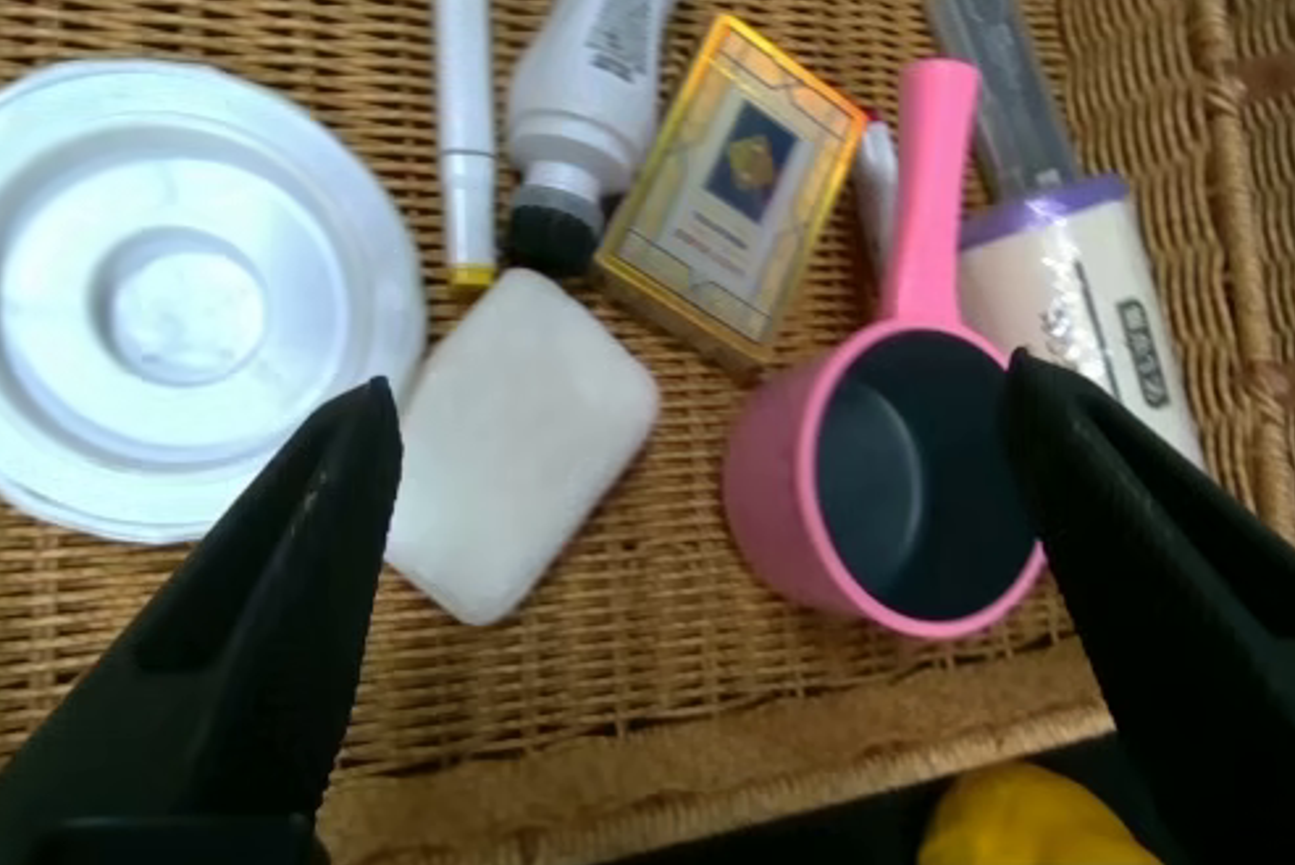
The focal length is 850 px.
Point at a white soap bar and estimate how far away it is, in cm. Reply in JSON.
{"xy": [531, 414], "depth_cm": 22.5}
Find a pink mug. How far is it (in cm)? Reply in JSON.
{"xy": [870, 495], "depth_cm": 28.7}
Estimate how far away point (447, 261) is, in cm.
23.7
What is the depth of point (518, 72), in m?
0.237
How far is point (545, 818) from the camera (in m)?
0.194
